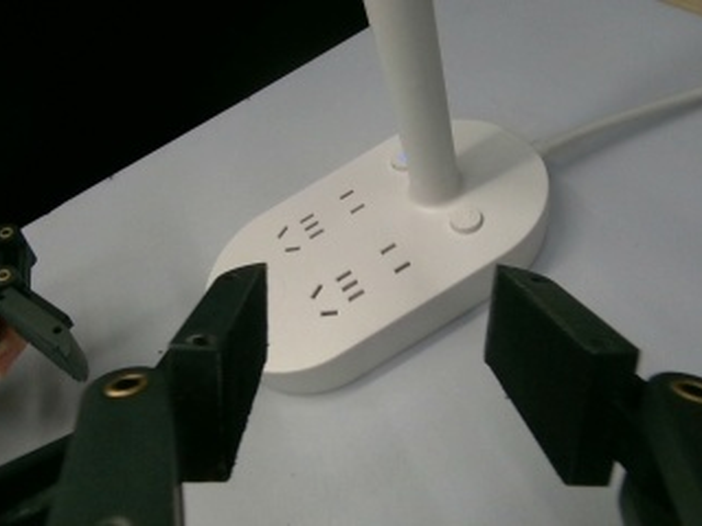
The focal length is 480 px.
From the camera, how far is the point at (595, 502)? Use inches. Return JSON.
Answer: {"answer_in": 6.9}
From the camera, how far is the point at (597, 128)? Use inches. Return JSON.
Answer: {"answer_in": 10.1}
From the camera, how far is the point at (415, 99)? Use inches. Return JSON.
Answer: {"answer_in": 7.1}
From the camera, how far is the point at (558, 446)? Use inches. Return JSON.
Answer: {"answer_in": 3.2}
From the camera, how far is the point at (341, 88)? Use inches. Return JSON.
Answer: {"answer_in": 14.0}
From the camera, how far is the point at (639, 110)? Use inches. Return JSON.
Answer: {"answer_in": 10.1}
